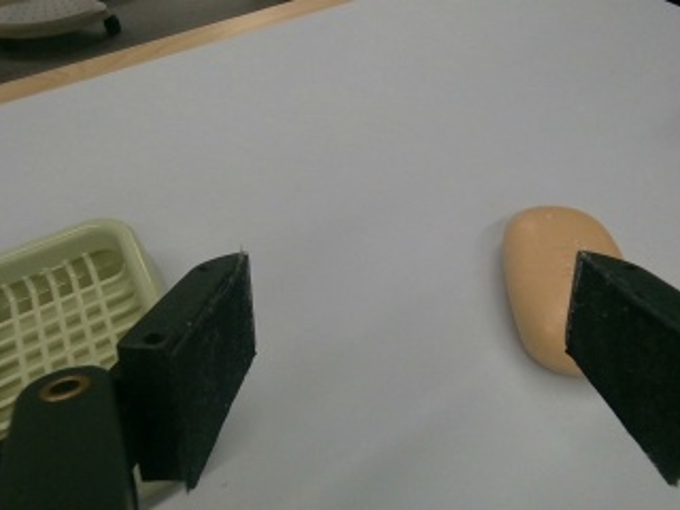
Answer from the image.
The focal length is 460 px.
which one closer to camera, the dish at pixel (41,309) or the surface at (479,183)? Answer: The dish at pixel (41,309)
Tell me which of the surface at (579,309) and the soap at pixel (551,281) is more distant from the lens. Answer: The soap at pixel (551,281)
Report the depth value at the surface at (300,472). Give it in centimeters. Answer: 17.9 cm
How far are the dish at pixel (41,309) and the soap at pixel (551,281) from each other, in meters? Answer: 0.228 m
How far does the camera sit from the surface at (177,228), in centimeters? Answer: 26.2 cm
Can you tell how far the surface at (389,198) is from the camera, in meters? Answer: 0.270 m
